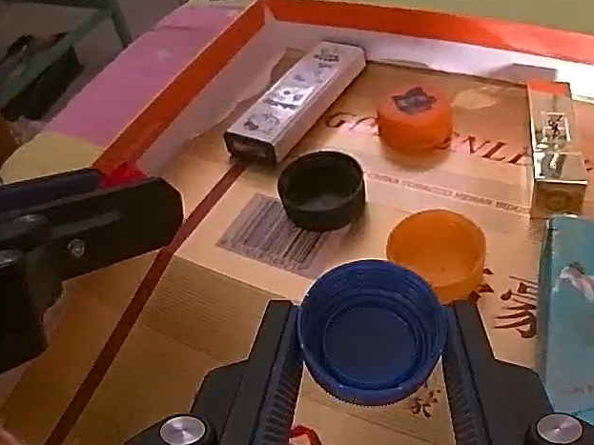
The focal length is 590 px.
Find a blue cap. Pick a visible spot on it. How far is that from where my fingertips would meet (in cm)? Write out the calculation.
Where the fingertips would meet: at (381, 328), depth ≈ 12.9 cm
Blue cap: at (374, 328), depth ≈ 11.7 cm
Forward = object depth - fingertip depth = 11.7 - 12.9 = -1.2 cm
Right of the fingertips ≈ -0.2 cm
Down from the fingertips ≈ -0.3 cm
Distance = √(forward² + right² + down²) = √((-1.2)² + (-0.2)² + (-0.3)²) = 1.3 cm
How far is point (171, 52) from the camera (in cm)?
31.4
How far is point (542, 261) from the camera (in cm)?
17.3
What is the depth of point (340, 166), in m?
0.208
